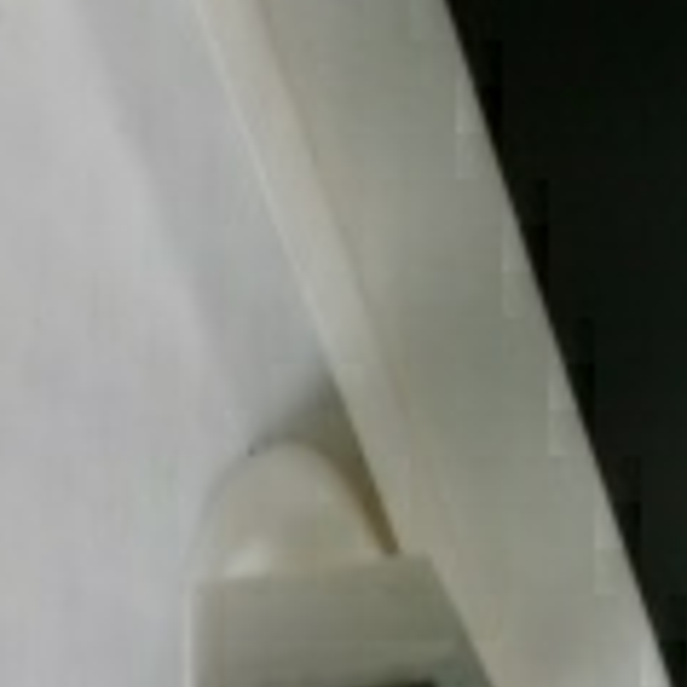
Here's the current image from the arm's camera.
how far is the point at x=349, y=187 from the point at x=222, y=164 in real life 0.029 meters
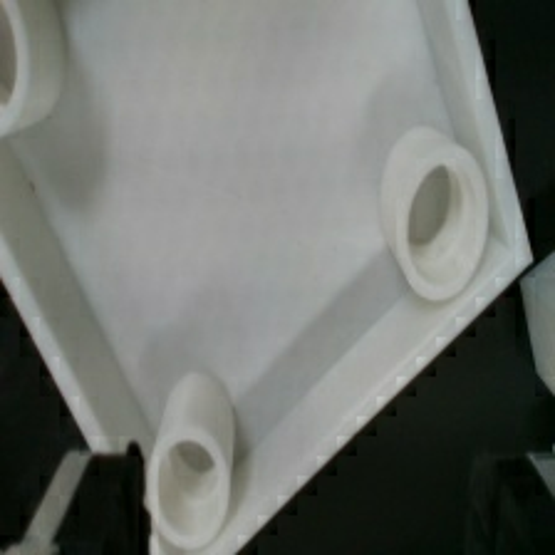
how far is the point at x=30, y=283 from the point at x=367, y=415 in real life 0.135 meters
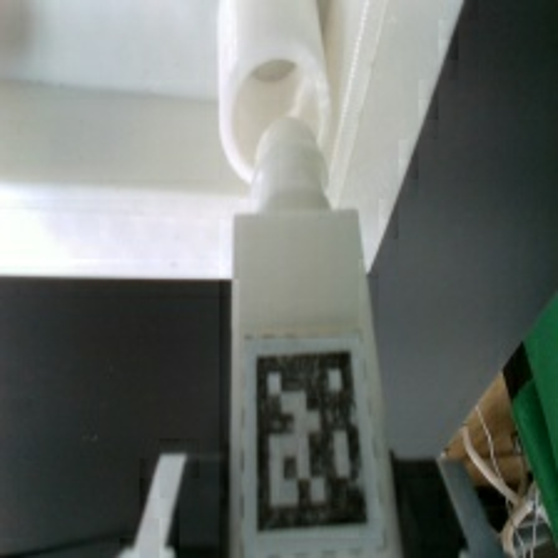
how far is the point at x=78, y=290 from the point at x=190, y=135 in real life 0.090 meters
